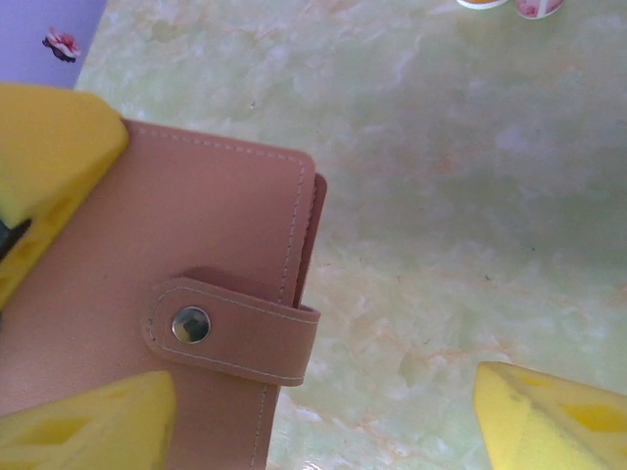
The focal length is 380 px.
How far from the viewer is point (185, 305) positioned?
0.10 m

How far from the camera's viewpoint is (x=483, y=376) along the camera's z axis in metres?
0.09

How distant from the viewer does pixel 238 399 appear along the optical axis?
0.11 meters

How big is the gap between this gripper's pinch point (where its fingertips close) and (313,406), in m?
0.18

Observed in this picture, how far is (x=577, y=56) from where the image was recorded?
0.23 meters

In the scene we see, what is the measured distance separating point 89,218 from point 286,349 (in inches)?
2.52

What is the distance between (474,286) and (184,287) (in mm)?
184

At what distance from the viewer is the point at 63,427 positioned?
0.238 feet

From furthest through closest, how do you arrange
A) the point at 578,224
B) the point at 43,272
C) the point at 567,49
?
1. the point at 567,49
2. the point at 578,224
3. the point at 43,272

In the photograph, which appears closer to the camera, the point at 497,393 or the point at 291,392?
the point at 497,393

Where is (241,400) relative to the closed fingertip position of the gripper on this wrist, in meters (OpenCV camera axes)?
(-0.023, 0.010, 0.013)

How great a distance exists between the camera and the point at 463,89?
25.9 cm

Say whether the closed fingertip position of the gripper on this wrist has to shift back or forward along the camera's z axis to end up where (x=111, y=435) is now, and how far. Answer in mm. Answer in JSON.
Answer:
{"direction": "back", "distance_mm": 25}

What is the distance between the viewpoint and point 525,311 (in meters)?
0.21

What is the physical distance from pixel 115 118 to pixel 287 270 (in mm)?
62

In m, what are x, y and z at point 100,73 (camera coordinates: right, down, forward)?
(-0.250, -0.187, 0.437)

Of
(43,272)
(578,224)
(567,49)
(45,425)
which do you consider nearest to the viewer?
(45,425)

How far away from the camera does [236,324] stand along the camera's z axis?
0.10 meters

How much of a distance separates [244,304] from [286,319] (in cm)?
1.2

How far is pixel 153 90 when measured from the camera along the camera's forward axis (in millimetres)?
392

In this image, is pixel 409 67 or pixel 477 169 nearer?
pixel 477 169

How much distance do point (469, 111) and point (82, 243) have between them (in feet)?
0.79

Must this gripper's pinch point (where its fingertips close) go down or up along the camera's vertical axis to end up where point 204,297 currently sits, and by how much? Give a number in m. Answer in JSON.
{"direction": "up", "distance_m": 0.020}

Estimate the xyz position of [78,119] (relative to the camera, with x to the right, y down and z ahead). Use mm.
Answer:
(-58, -28, 93)

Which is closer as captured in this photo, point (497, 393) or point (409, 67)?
point (497, 393)

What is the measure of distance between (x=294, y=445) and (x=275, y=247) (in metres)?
0.20

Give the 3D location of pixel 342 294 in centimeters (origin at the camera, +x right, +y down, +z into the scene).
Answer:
(1.8, 4.0, 26.1)
